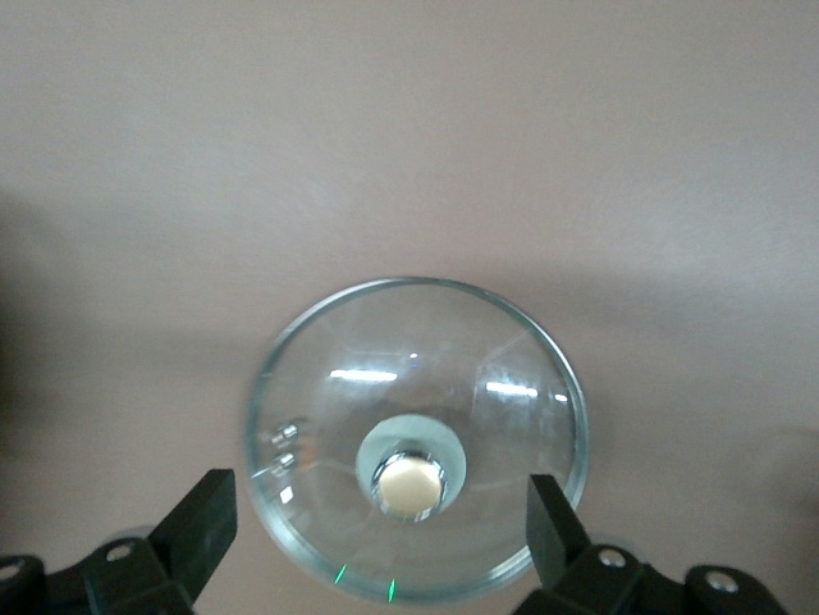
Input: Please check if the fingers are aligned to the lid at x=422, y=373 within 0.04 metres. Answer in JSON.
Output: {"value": true}
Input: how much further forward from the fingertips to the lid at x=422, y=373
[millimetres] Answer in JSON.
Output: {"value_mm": 182}
